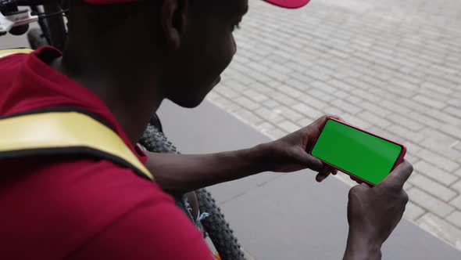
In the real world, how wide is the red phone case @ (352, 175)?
approx. 0.08 metres
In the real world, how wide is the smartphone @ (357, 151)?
approx. 0.08 metres
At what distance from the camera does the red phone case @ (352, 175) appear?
approx. 1.24 metres
